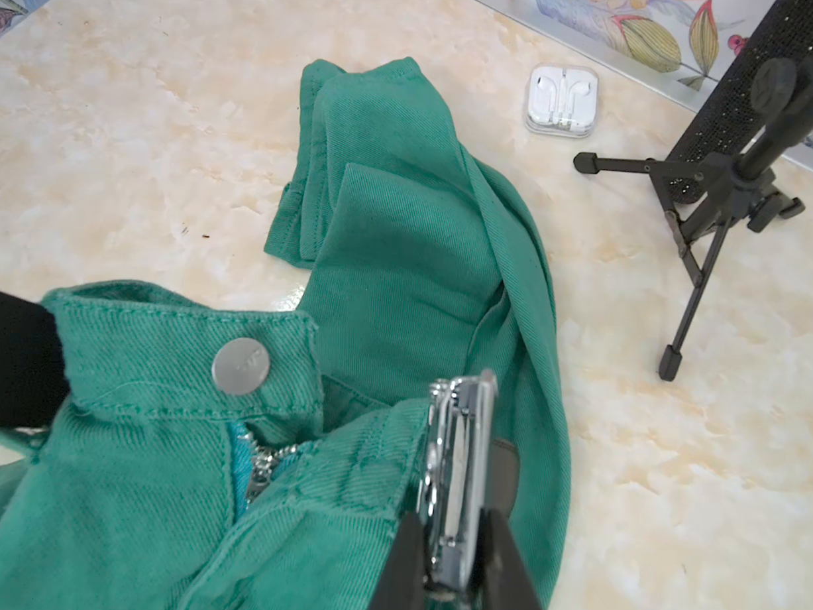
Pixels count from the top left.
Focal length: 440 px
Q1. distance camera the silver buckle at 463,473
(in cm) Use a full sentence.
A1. The camera sees the silver buckle at 463,473 at a depth of 9 cm.

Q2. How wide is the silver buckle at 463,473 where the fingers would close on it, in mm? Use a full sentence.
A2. The silver buckle at 463,473 measures 14 mm across.

